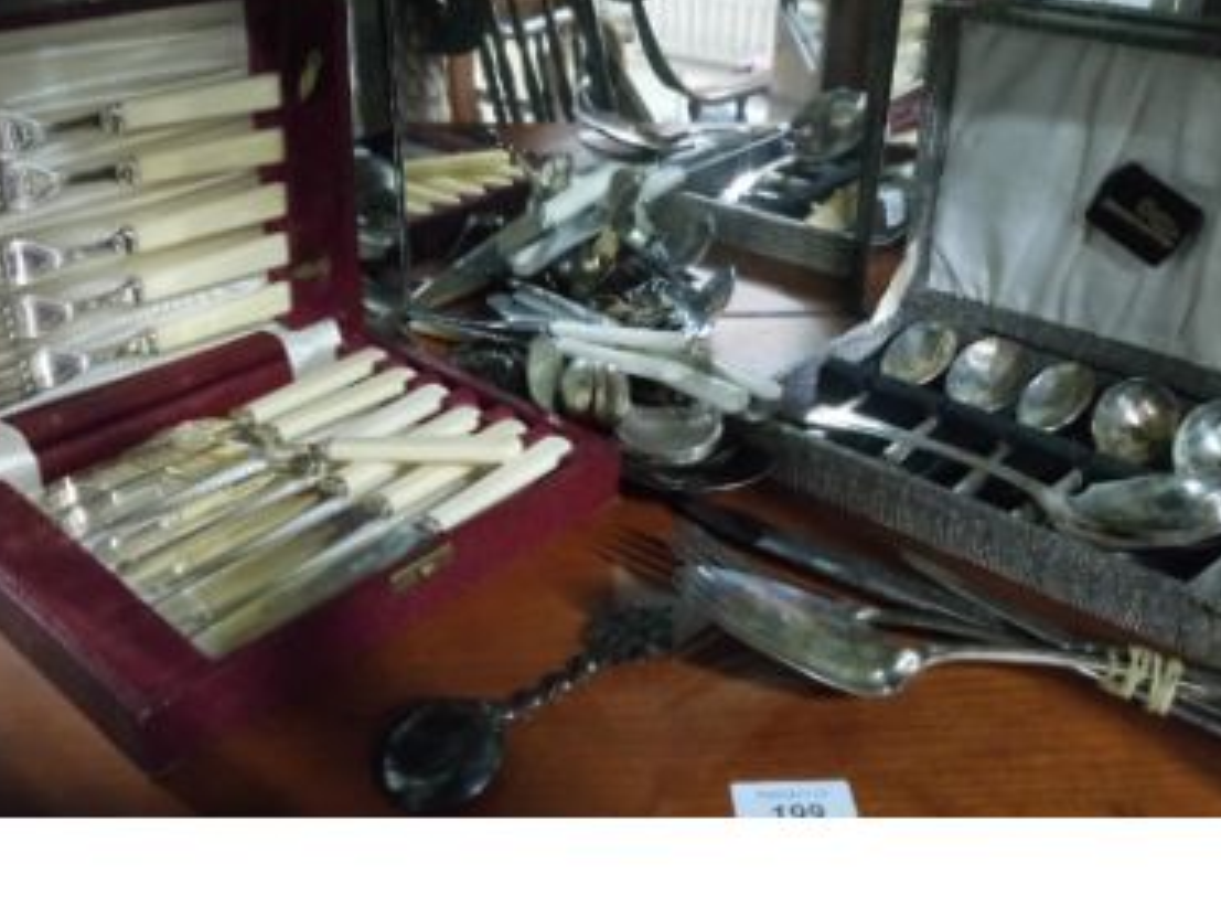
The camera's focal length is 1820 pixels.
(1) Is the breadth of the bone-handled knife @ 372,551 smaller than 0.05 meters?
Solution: yes
